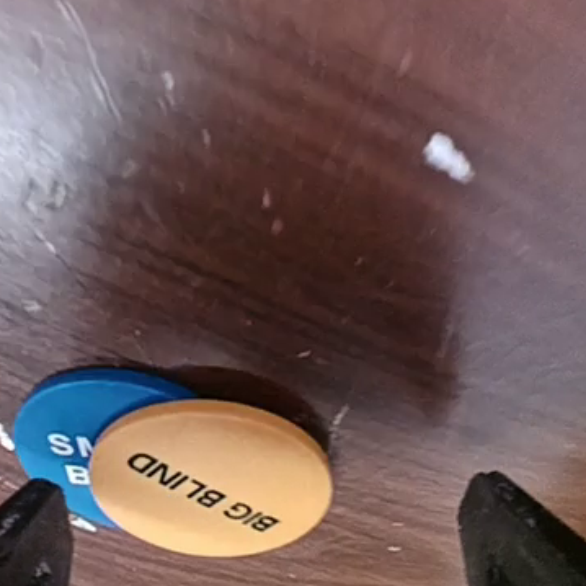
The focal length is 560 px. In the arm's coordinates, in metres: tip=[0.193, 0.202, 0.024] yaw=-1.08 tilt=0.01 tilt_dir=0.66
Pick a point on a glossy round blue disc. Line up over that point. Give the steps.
Glossy round blue disc: pixel (71, 408)
Where the gripper would land: (267, 487)
Gap right in the picture ≈ -0.037 m
Gap up in the picture ≈ 0.016 m
Picture right, in the arm's axes = (cos(yaw), sin(yaw)) = (cos(-1.08), sin(-1.08)) = (0.471, -0.882)
Picture up, in the arm's axes = (-sin(yaw), cos(yaw)) = (0.882, 0.471)
Move = gap right × picture right + gap up × picture up = -0.037 × (0.471, -0.882) + 0.016 × (0.882, 0.471) = (-0.003, 0.040) m
Goal = tip + move = (0.193, 0.202) + (-0.003, 0.040) = (0.190, 0.242) m
Distance to move = √((-0.003)² + 0.040²) = 0.040 m
Already lined up (within 0.02 m)? 0.040 ≥ 0.02, so no
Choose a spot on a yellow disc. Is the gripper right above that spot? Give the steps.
Yellow disc: pixel (201, 477)
Where the gripper would land: (267, 487)
Gap right in the picture ≈ -0.013 m
Gap up in the picture ≈ 0.003 m
Picture right, in the arm's axes = (cos(yaw), sin(yaw)) = (cos(-1.08), sin(-1.08)) = (0.471, -0.882)
Picture up, in the arm's axes = (-sin(yaw), cos(yaw)) = (0.882, 0.471)
Move = gap right × picture right + gap up × picture up = -0.013 × (0.471, -0.882) + 0.003 × (0.882, 0.471) = (-0.003, 0.013) m
Goal = tip + move = (0.193, 0.202) + (-0.003, 0.013) = (0.190, 0.215) m
Distance to move = √((-0.003)² + 0.013²) = 0.013 m
Lined up (within 0.02 m)? 0.013 < 0.02, so yes
